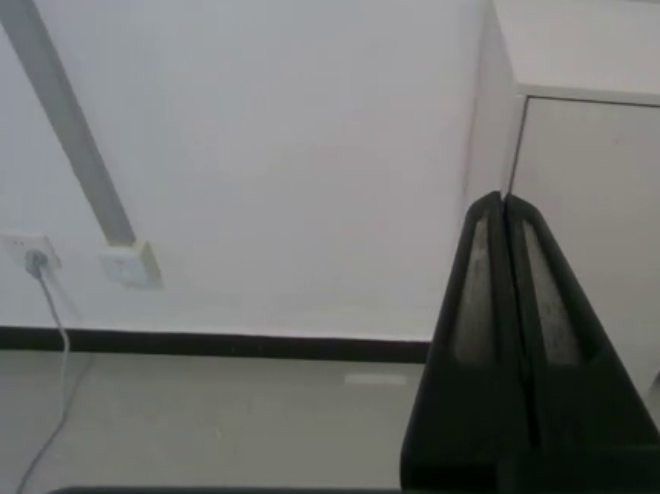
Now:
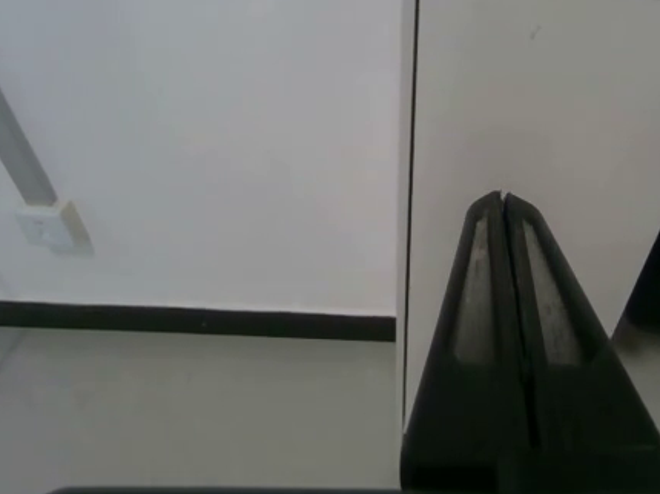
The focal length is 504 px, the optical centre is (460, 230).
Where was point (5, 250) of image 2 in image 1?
[84, 284]
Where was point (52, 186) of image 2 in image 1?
[133, 229]
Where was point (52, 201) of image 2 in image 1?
[132, 242]
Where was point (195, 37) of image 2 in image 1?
[278, 101]
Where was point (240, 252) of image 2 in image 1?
[300, 285]
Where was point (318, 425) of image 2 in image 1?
[372, 446]
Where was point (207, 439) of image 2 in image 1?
[271, 460]
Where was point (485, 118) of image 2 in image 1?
[570, 205]
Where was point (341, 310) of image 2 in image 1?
[389, 337]
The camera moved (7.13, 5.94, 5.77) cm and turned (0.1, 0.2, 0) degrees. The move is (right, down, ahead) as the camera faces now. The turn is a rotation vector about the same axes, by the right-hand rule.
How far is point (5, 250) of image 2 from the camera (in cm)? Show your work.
Match in image 1: (84, 284)
Lens distortion: small
With the camera's turn undone = (84, 284) rotated by (-0.1, -0.2, 0) degrees = (81, 285)
Parallax in x = 81 − 5 = 76 px
Pixels from centre = 81 − 460 = -379 px
Depth = (focal length × move right − pixels from centre × move ahead) ÷ parallax = (504 × 7.13 − (-379) × 5.77) ÷ 76 = (3593.52 − (-2186.83)) ÷ 76 = 5780.35 ÷ 76 = 76.1 cm
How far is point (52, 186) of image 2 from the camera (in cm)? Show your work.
Match in image 1: (133, 229)
Lens distortion: small
With the camera's turn undone = (133, 229) rotated by (-0.1, -0.2, 0) degrees = (130, 230)
Parallax in x = 130 − 52 = 78 px
Pixels from centre = 130 − 460 = -330 px
Depth = (focal length × move right − pixels from centre × move ahead) ÷ parallax = (504 × 7.13 − (-330) × 5.77) ÷ 78 = (3593.52 − (-1904.1)) ÷ 78 = 5497.62 ÷ 78 = 70.5 cm
